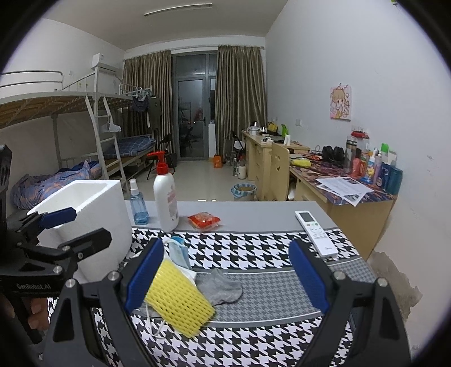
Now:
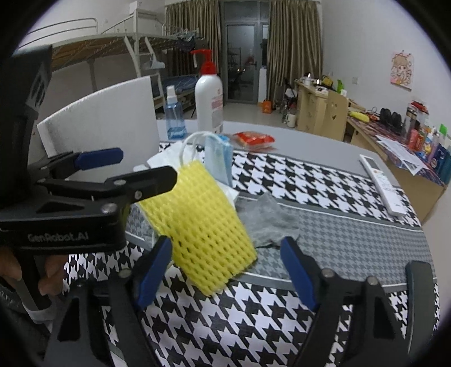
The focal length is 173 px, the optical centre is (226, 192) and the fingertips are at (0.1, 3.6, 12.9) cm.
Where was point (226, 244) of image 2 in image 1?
[194, 307]
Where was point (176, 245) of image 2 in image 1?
[165, 312]
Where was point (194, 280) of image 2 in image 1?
[179, 329]
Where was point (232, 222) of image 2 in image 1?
[195, 294]
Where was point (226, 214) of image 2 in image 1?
[190, 290]
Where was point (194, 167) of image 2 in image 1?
[165, 264]
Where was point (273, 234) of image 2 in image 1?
[223, 296]
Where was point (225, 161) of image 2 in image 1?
[183, 255]
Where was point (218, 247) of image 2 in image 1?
[189, 309]
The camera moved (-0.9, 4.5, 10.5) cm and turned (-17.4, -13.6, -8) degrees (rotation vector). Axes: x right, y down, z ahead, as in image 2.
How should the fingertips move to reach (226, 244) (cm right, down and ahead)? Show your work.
Match in image 1: (194, 307)
Lens distortion: too large to triangulate
Estimated depth: about 14.7 cm
Right of the camera = (x - centre x) * depth / focal length = (226 - 226) * 14.7 / 173 = 0.0 cm
Down from the camera = (y - centre y) * depth / focal length = (244 - 192) * 14.7 / 173 = 4.4 cm
From the fingertips = (right, down, depth) - fingertips = (0.0, 4.4, 14.7) - (0.1, 3.6, 12.9) = (-0.1, 0.8, 1.8) cm
Would the fingertips close on that exact spot? maybe
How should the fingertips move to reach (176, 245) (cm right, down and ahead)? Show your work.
Match in image 1: (165, 312)
Lens distortion: too large to triangulate
Estimated depth: about 13.1 cm
Right of the camera: about -4.0 cm
Down from the camera: about 4.3 cm
From the fingertips = (right, down, depth) - fingertips = (-4.0, 4.3, 13.1) - (0.1, 3.6, 12.9) = (-4.1, 0.7, 0.2) cm
Would the fingertips close on that exact spot? maybe
